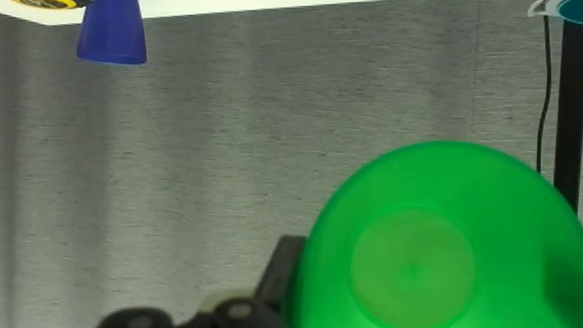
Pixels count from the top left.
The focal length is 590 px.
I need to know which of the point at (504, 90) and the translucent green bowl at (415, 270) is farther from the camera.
The point at (504, 90)
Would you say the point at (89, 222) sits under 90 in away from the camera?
Yes
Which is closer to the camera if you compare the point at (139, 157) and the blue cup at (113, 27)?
The blue cup at (113, 27)
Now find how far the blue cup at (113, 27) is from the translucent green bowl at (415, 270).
19.9 in
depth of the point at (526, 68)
32.8 in
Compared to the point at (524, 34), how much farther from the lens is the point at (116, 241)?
9.9 in
